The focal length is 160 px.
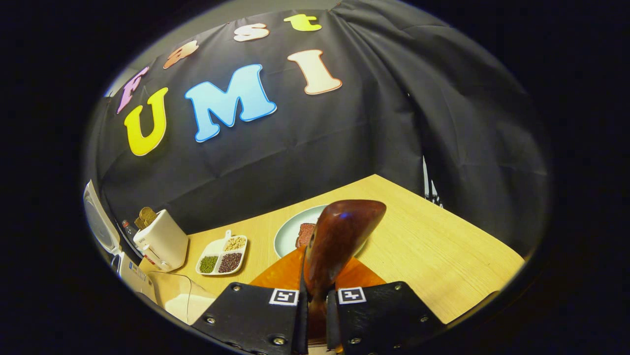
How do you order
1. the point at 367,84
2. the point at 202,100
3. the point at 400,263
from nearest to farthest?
the point at 400,263 → the point at 202,100 → the point at 367,84

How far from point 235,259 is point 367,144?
61.4 cm

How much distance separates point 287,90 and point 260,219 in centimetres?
52.9

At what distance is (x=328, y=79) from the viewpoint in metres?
0.52

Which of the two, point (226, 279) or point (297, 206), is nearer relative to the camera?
point (226, 279)

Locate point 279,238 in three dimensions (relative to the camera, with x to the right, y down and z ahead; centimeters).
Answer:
(-7.9, 13.8, 31.1)

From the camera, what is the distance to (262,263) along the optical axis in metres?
0.27

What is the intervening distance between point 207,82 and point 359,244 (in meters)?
0.76

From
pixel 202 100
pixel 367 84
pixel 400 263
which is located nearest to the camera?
pixel 400 263

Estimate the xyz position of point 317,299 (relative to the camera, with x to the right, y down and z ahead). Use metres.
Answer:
(0.000, 0.087, 0.075)

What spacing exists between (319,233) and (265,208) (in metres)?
0.57

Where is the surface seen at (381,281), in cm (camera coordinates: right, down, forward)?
(4.2, 7.4, 7.8)

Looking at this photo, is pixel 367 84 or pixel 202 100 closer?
pixel 202 100

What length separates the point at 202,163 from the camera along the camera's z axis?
1.598 ft

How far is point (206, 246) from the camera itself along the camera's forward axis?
0.34 meters

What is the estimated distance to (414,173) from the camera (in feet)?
1.93

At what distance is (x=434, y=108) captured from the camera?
412mm

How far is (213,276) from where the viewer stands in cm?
23.3

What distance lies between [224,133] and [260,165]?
0.655ft

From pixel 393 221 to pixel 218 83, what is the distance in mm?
782

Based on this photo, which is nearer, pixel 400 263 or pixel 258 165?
pixel 400 263

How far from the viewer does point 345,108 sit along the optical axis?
0.55m

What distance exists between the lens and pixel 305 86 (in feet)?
1.69
